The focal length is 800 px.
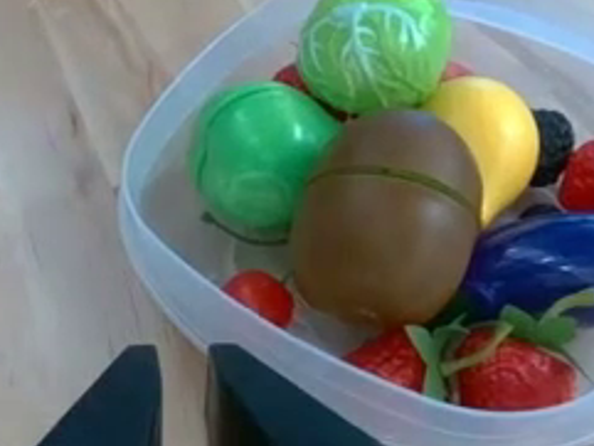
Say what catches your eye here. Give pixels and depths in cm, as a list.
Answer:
- green cabbage [373, 38]: 26.5 cm
- brown kiwi [383, 218]: 22.6 cm

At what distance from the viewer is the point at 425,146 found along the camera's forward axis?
234 mm

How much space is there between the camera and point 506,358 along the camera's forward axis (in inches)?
9.36

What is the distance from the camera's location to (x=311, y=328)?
0.889 ft

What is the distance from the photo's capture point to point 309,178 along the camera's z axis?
0.803ft

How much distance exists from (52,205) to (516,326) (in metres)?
0.175

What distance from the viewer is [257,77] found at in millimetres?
306

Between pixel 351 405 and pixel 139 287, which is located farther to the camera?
pixel 139 287

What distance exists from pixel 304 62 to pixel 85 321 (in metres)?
0.117

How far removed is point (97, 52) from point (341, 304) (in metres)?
0.199

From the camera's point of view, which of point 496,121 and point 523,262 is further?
point 496,121

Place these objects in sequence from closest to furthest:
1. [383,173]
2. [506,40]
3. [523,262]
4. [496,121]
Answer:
[383,173]
[523,262]
[496,121]
[506,40]

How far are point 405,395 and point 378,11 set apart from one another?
120 millimetres

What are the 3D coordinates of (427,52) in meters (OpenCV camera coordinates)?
(0.039, -0.054, 0.272)

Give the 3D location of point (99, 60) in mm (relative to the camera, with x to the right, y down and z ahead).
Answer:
(-91, -76, 365)

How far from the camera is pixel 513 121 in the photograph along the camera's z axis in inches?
11.05

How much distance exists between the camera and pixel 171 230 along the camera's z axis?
297 mm

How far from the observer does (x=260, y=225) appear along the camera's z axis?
0.272 meters
